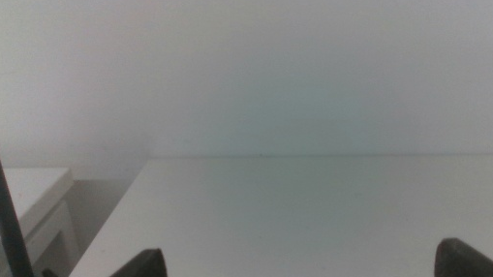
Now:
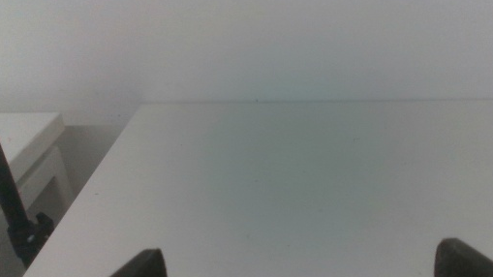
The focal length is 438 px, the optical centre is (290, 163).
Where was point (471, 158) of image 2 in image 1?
[473, 214]
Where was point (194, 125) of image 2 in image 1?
[200, 180]
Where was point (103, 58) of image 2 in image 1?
[114, 116]
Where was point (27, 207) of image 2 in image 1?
[33, 262]
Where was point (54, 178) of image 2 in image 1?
[61, 234]
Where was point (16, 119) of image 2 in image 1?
[27, 175]
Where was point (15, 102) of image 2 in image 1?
[27, 157]
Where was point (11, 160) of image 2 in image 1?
[20, 216]
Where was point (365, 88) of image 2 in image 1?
[367, 143]
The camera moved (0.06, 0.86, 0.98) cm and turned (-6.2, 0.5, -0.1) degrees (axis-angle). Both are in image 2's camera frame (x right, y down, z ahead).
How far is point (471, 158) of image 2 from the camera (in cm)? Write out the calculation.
Match in image 1: (473, 214)
Lens distortion: small
Corrected for the turn = (473, 214) rotated by (6.2, -0.5, 0.1) degrees = (467, 167)
Disparity in y = 167 - 158 = 9 px, too small to triangulate
Depth ~ 49.0 cm
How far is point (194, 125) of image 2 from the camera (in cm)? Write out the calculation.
Match in image 1: (200, 180)
Lens distortion: small
Corrected for the turn = (200, 180) rotated by (6.2, -0.5, 0.1) degrees = (196, 132)
Disparity in y = 132 - 125 = 7 px, too small to triangulate
Depth ~ 57.8 cm
